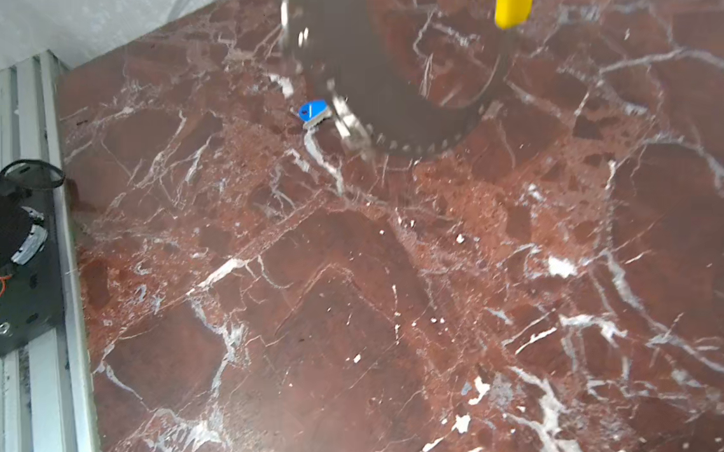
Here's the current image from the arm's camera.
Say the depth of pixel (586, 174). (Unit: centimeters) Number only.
33
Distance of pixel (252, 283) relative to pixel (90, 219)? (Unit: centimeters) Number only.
20
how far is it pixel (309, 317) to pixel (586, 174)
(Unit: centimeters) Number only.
24
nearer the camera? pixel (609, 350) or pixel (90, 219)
pixel (609, 350)
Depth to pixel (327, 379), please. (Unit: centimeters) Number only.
30
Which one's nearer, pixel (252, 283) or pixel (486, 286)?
pixel (486, 286)
